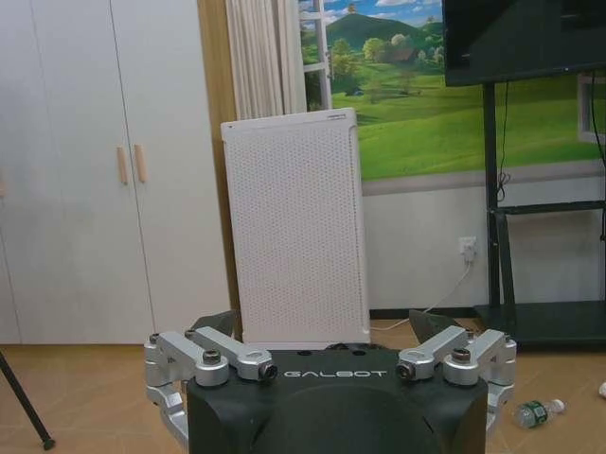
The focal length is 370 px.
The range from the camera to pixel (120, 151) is 167.3 centimeters.
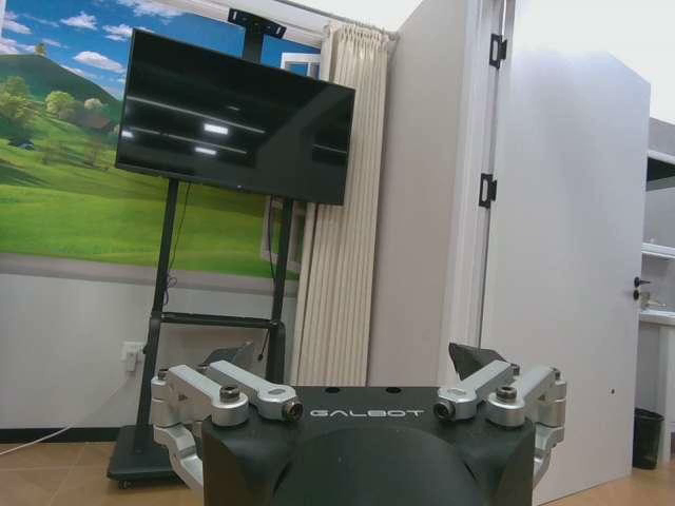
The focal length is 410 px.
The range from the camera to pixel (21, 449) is 163.0 centimeters.
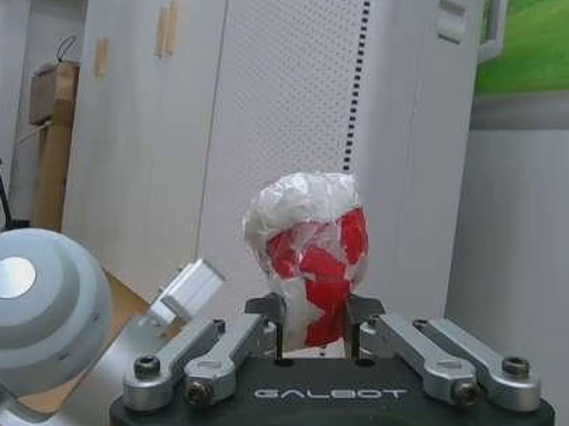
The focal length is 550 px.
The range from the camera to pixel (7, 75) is 292.9 centimeters.
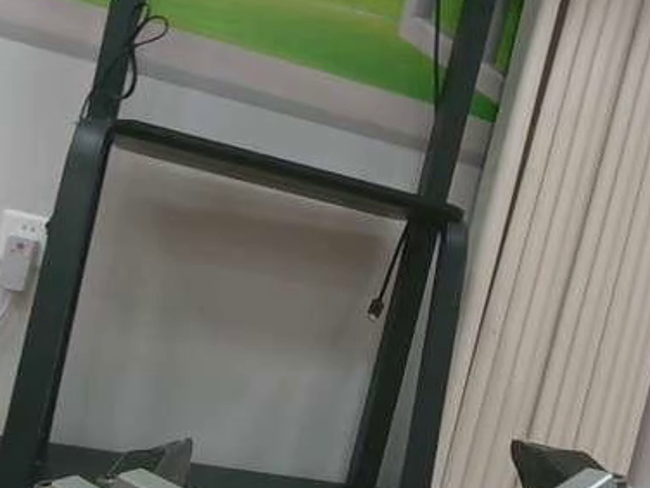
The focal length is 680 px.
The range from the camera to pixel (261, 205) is 114.8 centimeters.
